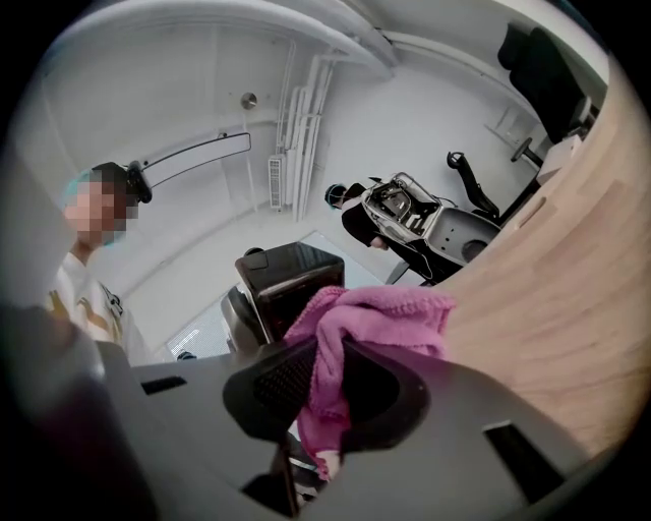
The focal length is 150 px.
1. The surface at column 330, row 217 is how far from the surface at column 370, row 284?
1.47 m
2. Of the surface at column 440, row 159 and the surface at column 193, row 246, which is a longer way from the camera?
The surface at column 193, row 246
3. I wonder if the surface at column 425, row 149 is further away from the camera than the surface at column 391, row 150.
No
4. Which has the larger depth value, the surface at column 370, row 284 or the surface at column 213, row 314?
The surface at column 370, row 284
5. How far away does the surface at column 330, row 217 sit from the point where this was shot?
2.90 m
6. Between the surface at column 425, row 149 and the surface at column 391, row 150, how far is it?
0.42 m
